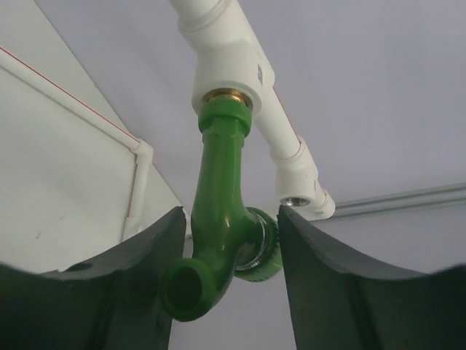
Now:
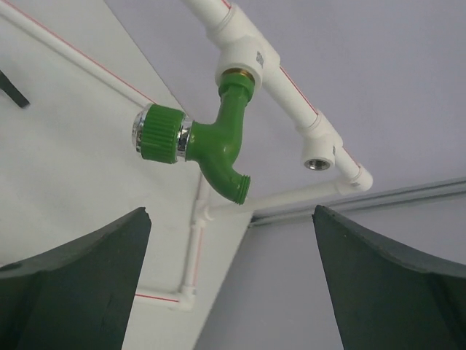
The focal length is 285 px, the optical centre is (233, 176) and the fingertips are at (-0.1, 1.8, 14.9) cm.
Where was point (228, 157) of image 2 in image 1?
[229, 238]
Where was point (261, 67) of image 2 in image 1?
[261, 88]
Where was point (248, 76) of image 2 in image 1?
[243, 100]
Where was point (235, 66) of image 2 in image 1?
[228, 86]
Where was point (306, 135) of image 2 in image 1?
[285, 166]
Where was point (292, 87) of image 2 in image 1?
[280, 109]
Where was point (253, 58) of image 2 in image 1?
[254, 76]
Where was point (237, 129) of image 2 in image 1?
[236, 190]
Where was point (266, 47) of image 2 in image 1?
[262, 58]
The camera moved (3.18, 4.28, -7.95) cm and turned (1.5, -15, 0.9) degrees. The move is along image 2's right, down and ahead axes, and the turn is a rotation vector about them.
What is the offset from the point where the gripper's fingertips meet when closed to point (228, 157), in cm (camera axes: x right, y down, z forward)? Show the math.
In image 1: (229, 238)
Lens distortion: small
Without the rotation = (229, 238) rotated by (-1.5, 15, -0.9) degrees = (306, 247)
Parallax in y = 247 - 157 = 90 px
Pixels from centre = 247 - 176 = 71 px
Depth = (focal length × move down - pixels from centre × move ahead) / parallax = (285 × 4.28 - 71 × (-7.95)) / 90 = (1219.8 - (-564.45)) / 90 = 1784.25 / 90 = 19.8 cm
Right of the camera = (x - centre x) × depth / focal length = (228 - 233) × 19.8 / 285 = -0.3 cm
Down from the camera = (y - centre y) × depth / focal length = (157 - 176) × 19.8 / 285 = -1.3 cm
Offset = (right, down, depth) - fingertips = (-0.3, -1.3, 19.8) - (-0.1, 1.8, 14.9) = (-0.2, -3.1, 4.9) cm
Would closing now pinch that exact spot? no
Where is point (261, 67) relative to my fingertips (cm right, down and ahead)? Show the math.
In image 1: (261, 88)
Lens distortion: small
Without the rotation = (261, 88) rotated by (-1.5, 15, -0.9) degrees = (338, 90)
Parallax in x = 338 - 261 = 77 px
Pixels from centre = 338 - 233 = 105 px
Depth = (focal length × move right - pixels from centre × move ahead) / parallax = (285 × 3.18 - 105 × (-7.95)) / 77 = (906.3 - (-834.75)) / 77 = 1741.05 / 77 = 22.6 cm
Right of the camera = (x - centre x) × depth / focal length = (261 - 233) × 22.6 / 285 = 2.2 cm
Down from the camera = (y - centre y) × depth / focal length = (67 - 176) × 22.6 / 285 = -8.6 cm
Offset = (right, down, depth) - fingertips = (2.2, -8.6, 22.6) - (-0.1, 1.8, 14.9) = (2.3, -10.4, 7.7) cm
Would closing now pinch that exact spot? no
